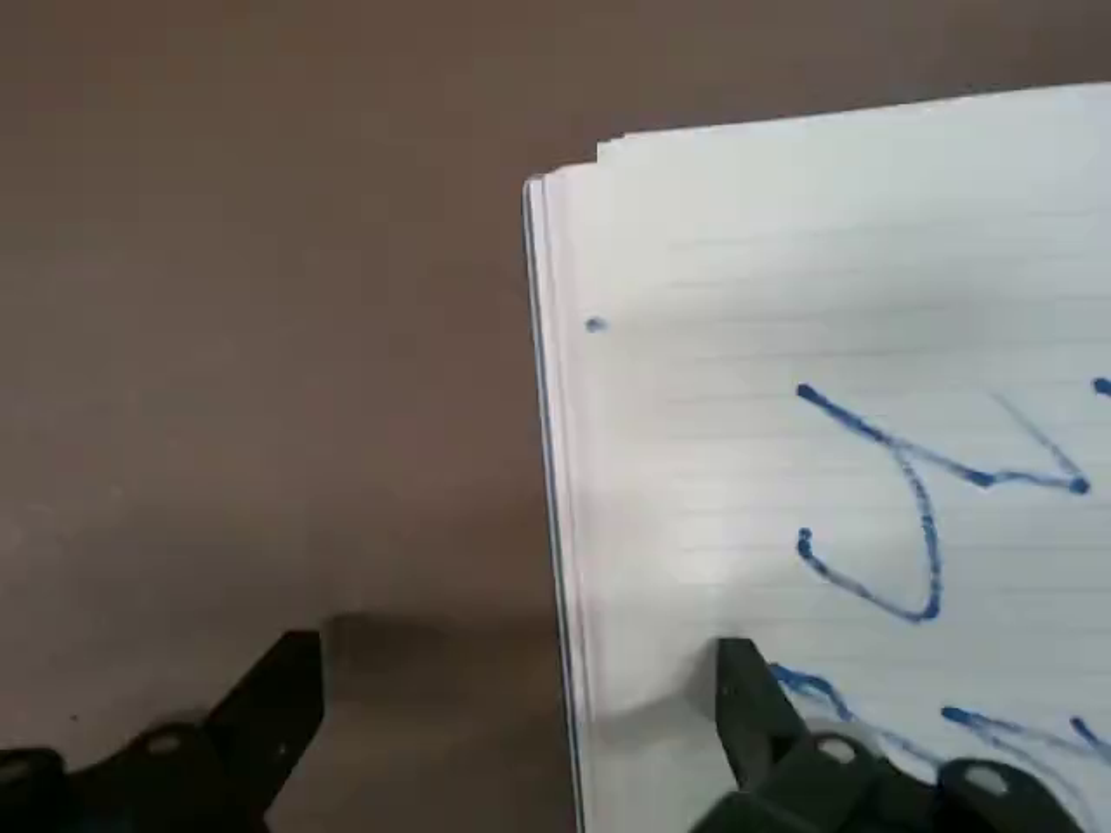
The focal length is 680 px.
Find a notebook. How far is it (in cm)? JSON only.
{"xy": [823, 330], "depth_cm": 13.5}
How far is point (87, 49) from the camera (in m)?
0.149
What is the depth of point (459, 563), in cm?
14.9
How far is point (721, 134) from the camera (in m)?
0.135
